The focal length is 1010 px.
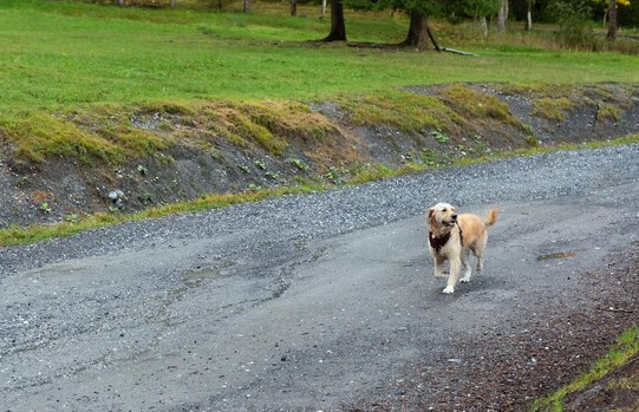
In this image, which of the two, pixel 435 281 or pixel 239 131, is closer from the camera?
pixel 435 281

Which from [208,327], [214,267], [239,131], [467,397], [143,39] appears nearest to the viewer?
[467,397]

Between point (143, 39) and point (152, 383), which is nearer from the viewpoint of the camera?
point (152, 383)

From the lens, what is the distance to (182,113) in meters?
22.0

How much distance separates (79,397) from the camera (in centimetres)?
857

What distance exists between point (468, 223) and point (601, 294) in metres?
1.71

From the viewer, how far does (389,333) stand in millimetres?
10159

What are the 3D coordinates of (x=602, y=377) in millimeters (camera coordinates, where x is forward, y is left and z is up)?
(8287, -2328, -1406)

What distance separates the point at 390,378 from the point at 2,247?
26.0 feet

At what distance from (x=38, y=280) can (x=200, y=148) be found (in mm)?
8264

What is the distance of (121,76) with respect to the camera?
26.8 metres

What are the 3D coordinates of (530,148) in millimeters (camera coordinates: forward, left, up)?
(26900, -5639, 1544)

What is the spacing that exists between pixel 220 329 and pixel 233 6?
60.4 m

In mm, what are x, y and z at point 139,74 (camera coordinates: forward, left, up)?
(27518, 4894, 3574)

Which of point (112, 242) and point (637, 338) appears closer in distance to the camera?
point (637, 338)

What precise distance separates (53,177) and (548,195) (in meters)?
8.89

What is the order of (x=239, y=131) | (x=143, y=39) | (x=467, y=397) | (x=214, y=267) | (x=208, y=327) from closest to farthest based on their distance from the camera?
(x=467, y=397) < (x=208, y=327) < (x=214, y=267) < (x=239, y=131) < (x=143, y=39)

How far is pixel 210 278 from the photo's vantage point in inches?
500

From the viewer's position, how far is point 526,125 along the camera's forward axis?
1106 inches

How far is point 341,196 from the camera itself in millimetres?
18998

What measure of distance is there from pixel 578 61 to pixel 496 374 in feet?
121

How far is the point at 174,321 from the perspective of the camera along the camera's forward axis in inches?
422

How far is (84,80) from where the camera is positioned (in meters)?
25.3
